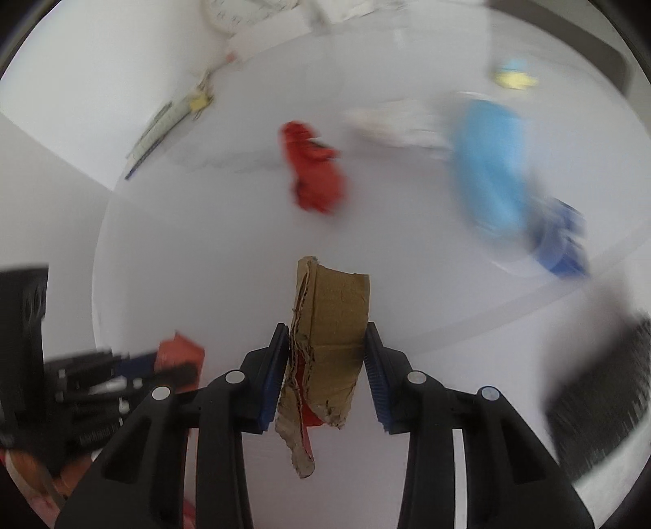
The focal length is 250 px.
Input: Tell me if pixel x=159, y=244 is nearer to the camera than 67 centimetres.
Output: yes
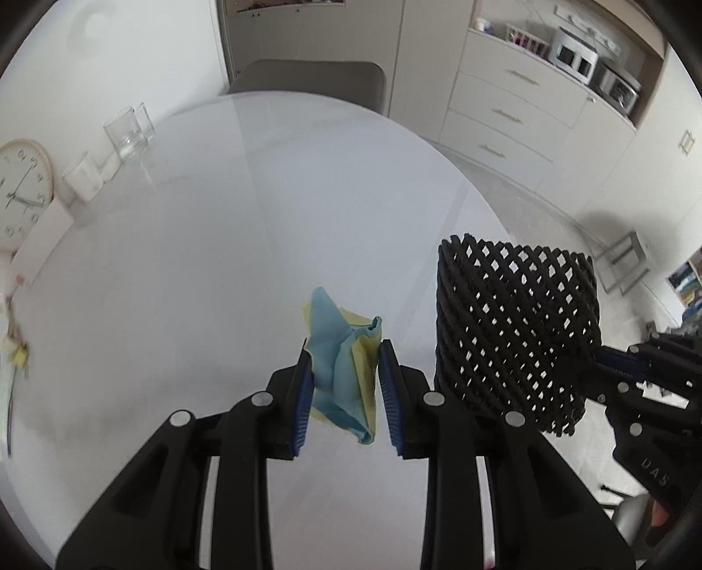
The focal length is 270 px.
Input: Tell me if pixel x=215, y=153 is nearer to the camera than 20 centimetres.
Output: no
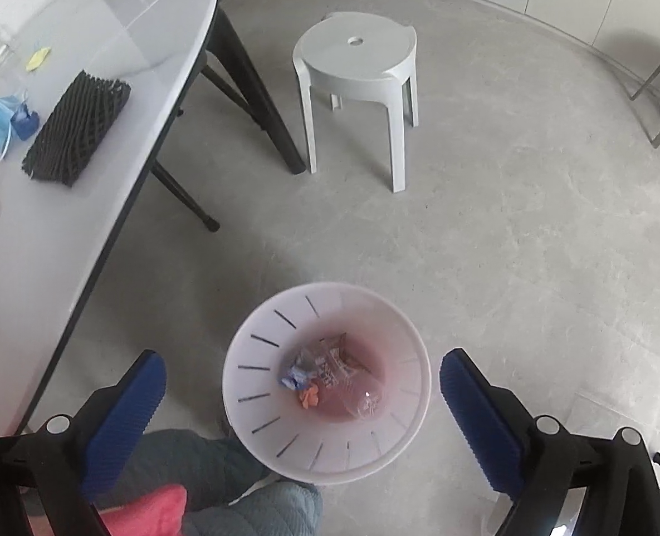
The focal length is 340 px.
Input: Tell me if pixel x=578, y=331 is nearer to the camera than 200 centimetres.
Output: yes
